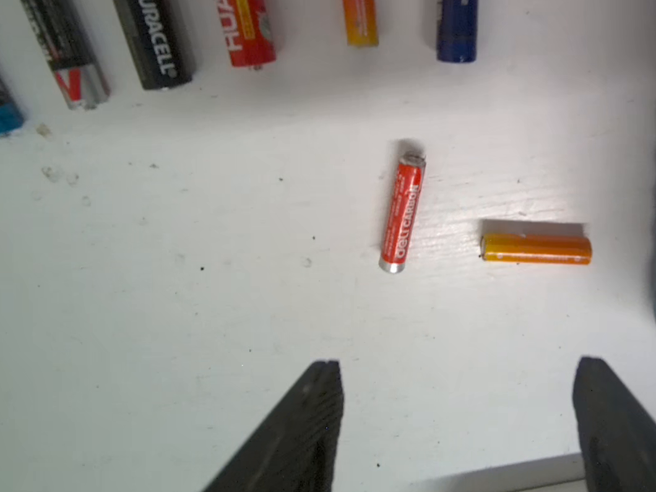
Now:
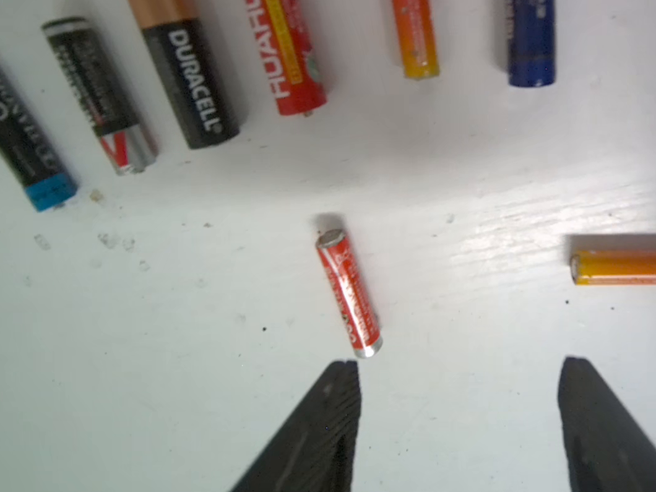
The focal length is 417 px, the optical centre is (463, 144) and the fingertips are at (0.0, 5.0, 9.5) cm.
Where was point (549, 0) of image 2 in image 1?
out of view
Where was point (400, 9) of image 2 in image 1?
out of view
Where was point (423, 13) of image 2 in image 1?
out of view
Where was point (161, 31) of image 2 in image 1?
out of view
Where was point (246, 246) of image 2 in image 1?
[189, 188]
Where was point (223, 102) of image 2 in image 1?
[179, 50]
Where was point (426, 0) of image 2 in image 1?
out of view
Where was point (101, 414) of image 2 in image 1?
[28, 348]
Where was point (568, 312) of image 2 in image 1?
[480, 266]
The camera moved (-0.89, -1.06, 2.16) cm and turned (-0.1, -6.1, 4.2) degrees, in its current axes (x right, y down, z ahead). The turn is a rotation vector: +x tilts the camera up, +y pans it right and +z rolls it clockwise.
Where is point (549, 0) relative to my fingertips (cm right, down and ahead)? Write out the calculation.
In image 1: out of view, so can't triangulate
Depth by eye ≈ 10.5 cm
Right of the camera ≈ 2.2 cm
Down from the camera ≈ -3.4 cm
From the fingertips = (right, down, depth) - fingertips = (2.2, -3.4, 10.5) - (0.0, 5.0, 9.5) = (2.2, -8.4, 1.0) cm
Between the fingers? no
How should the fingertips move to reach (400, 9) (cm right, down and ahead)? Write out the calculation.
In image 1: out of view, so can't triangulate
Depth by eye ≈ 10.8 cm
Right of the camera ≈ -1.6 cm
Down from the camera ≈ -3.3 cm
From the fingertips = (right, down, depth) - fingertips = (-1.6, -3.3, 10.8) - (0.0, 5.0, 9.5) = (-1.6, -8.3, 1.3) cm
Between the fingers? no
